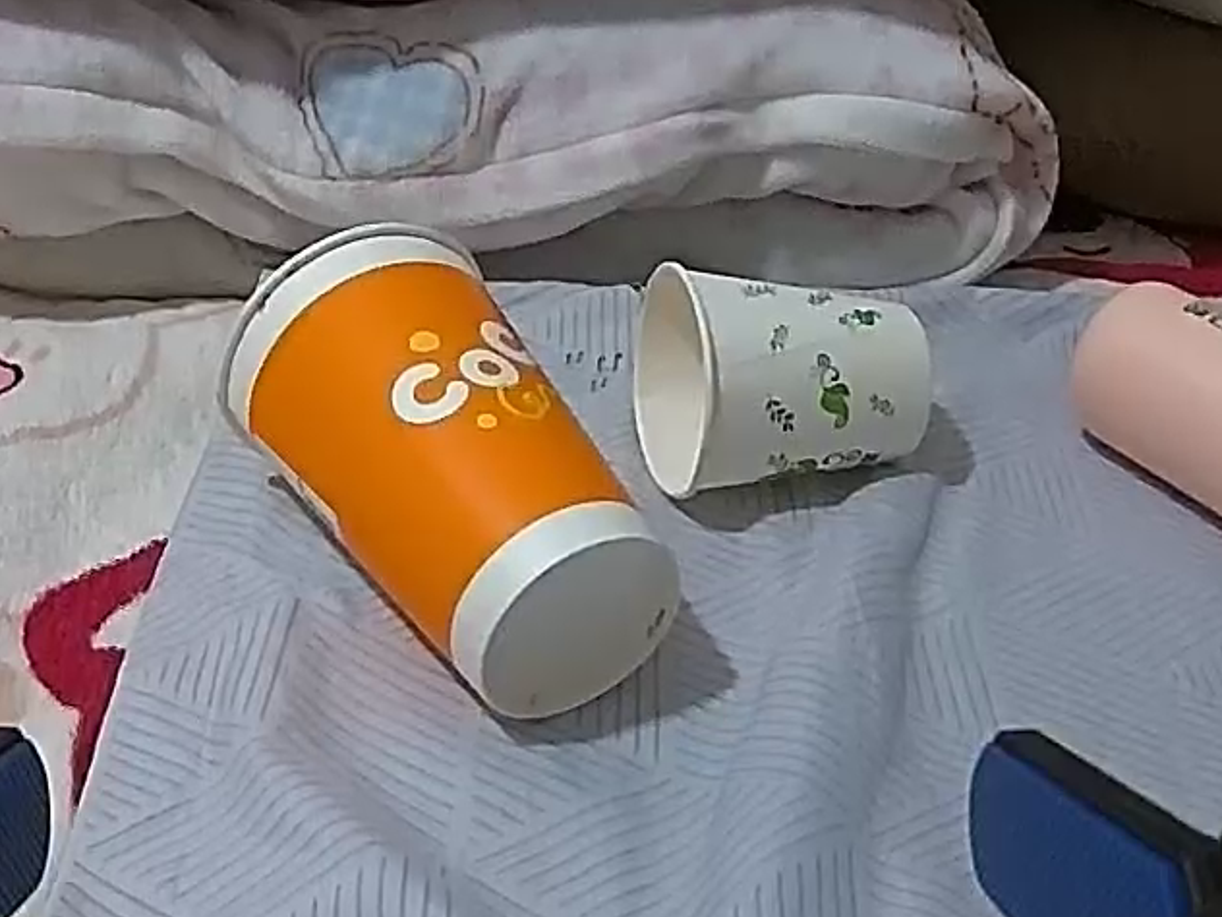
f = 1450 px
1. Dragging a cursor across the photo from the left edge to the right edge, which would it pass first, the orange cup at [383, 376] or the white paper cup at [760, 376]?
The orange cup
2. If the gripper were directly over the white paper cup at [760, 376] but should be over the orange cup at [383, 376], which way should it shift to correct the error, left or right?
Left
